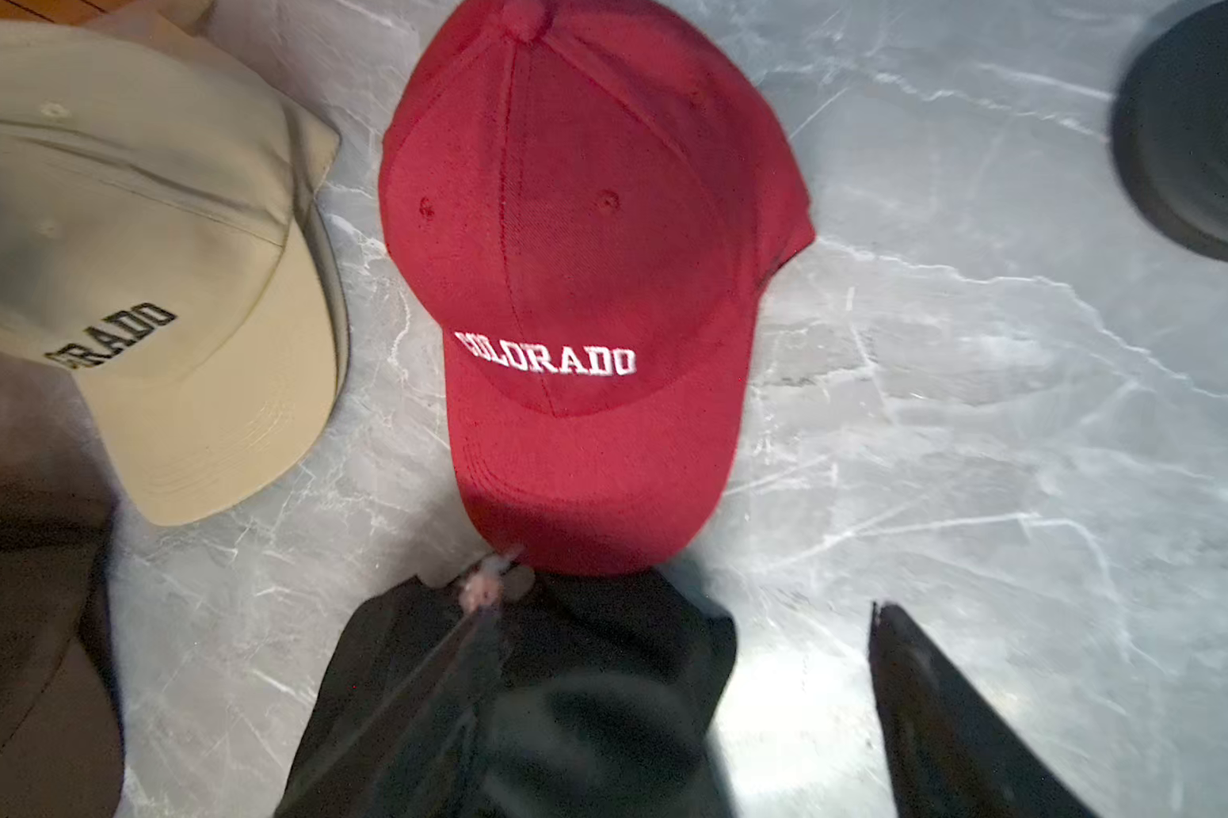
Compare the red cap at (592, 191) with the beige cap at (132, 171): which one is closer to the camera?
A. the red cap
B. the beige cap
A. the red cap
Measure the width of the red cap at (592, 191) from the image.
A. 327 mm
B. 171 mm
C. 89 mm
B. 171 mm
what length is the red cap at (592, 191)
A. 346 mm
B. 241 mm
C. 499 mm
D. 167 mm
B. 241 mm
Estimate the true distance between the beige cap at (132, 171) and the red cap at (592, 191).
A. 251 mm
B. 159 mm
C. 394 mm
A. 251 mm
